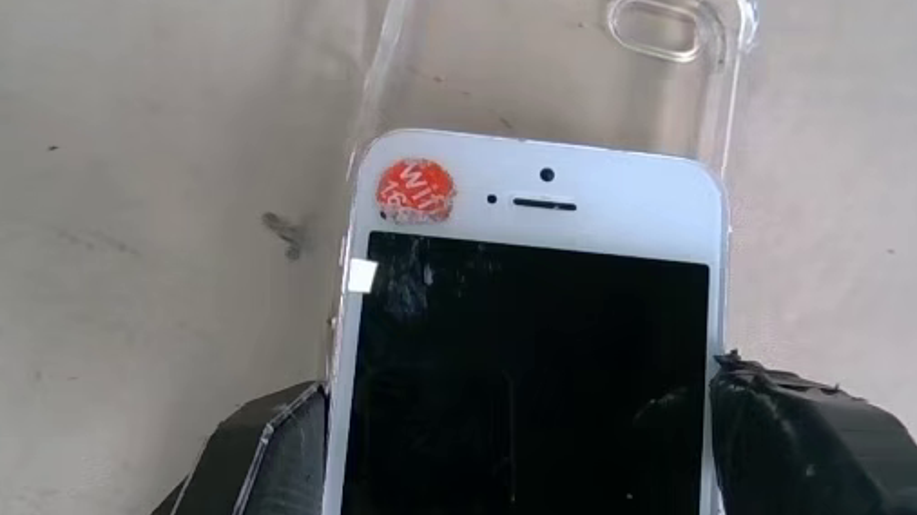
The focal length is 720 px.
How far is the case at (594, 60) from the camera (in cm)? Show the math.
Real size: about 5.8 cm
Opposite edges: (385, 20), (736, 88)
Apparent size = sqrt((736 - 385)^2 + (88 - 20)^2) = 358 px
Distance from the camera = focal length * real size / apparent size = 720 * 5.8 / 358 = 11.7 cm
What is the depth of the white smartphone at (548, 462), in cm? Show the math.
Real size: about 5.3 cm
Opposite edges: (329, 451), (711, 471)
Apparent size = sqrt((711 - 329)^2 + (471 - 451)^2) = 383 px
Distance from the camera = focal length * real size / apparent size = 720 * 5.3 / 383 = 10.0 cm
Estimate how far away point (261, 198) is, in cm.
10.9
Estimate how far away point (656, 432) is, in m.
0.10
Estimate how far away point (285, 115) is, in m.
0.11
